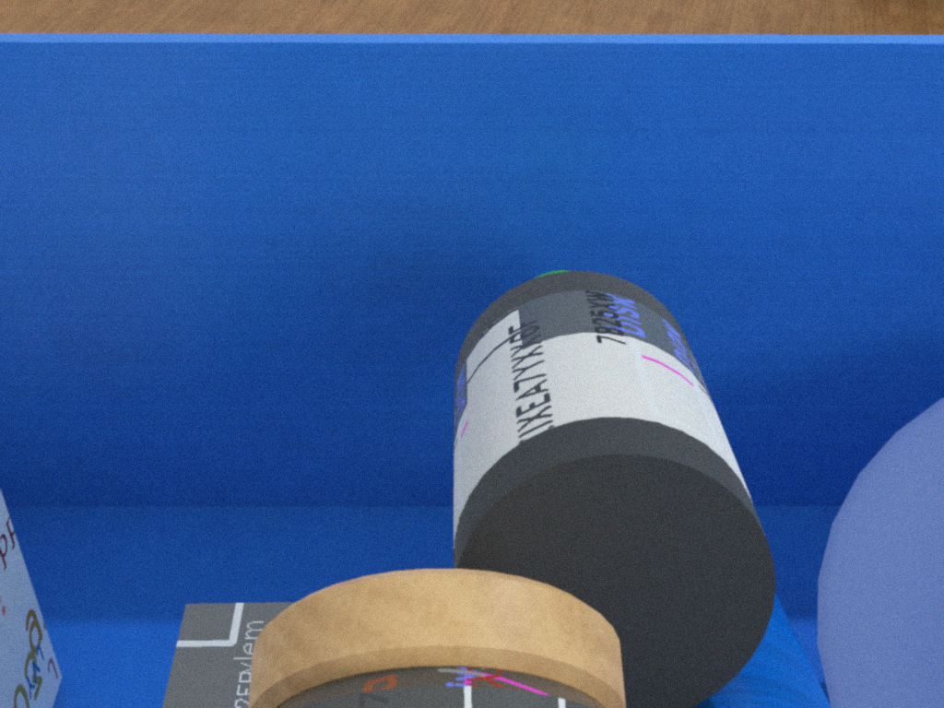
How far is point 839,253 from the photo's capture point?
413 mm

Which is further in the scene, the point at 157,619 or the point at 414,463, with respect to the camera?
the point at 414,463

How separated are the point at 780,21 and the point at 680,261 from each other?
2331mm

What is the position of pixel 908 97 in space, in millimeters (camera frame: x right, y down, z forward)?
(122, -72, 384)

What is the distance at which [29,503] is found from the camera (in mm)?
467

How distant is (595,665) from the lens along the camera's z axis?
0.656 feet

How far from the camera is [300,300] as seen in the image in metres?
0.421

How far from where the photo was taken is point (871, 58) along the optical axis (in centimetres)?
37.7

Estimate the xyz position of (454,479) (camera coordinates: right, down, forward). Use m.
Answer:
(-0.004, 0.026, 0.287)

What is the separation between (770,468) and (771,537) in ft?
0.076

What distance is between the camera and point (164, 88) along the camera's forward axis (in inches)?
15.01

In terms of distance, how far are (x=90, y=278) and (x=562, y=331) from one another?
18.2 cm

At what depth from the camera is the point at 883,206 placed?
1.324 feet

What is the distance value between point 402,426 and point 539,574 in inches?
7.93

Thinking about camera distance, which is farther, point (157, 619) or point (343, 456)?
point (343, 456)

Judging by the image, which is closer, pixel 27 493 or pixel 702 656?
pixel 702 656

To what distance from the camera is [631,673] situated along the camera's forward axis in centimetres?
26.1
